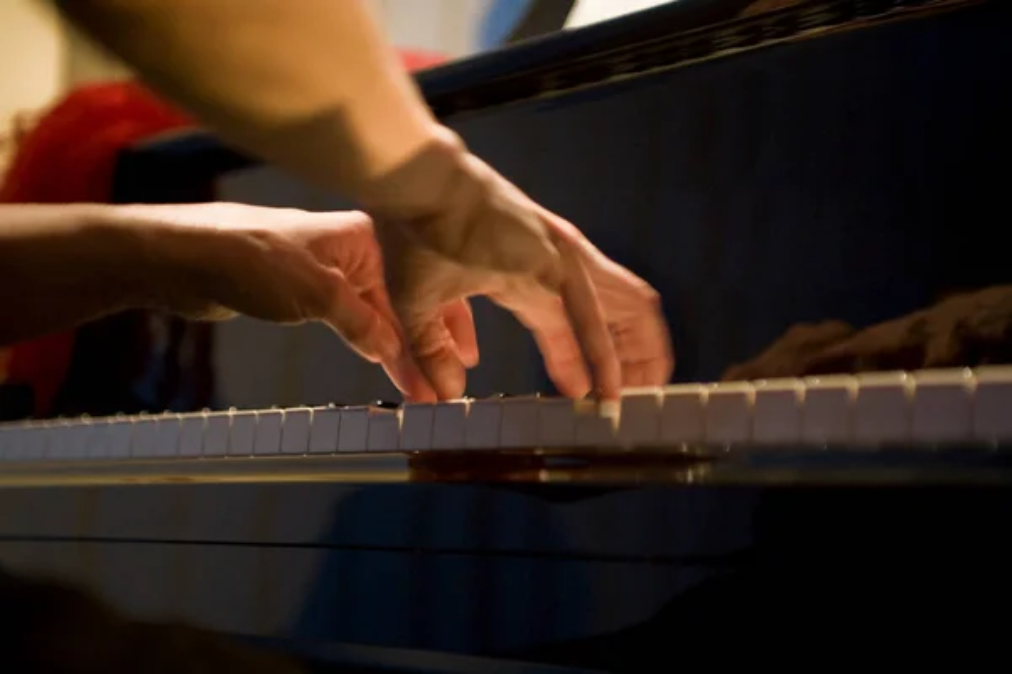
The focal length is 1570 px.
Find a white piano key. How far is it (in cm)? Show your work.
Position in the image: (943, 405)
Opposite edges: (933, 442), (953, 368)
Span in the image = sqrt((953 - 933)^2 + (442 - 368)^2) = 77 px
Physical span ≈ 2.4 cm
Depth = focal length * physical span / span in the image = 1570 * 2.4 / 77 = 48.9 cm
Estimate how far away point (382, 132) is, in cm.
54.6
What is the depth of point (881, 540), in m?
0.524
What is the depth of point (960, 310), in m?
0.532
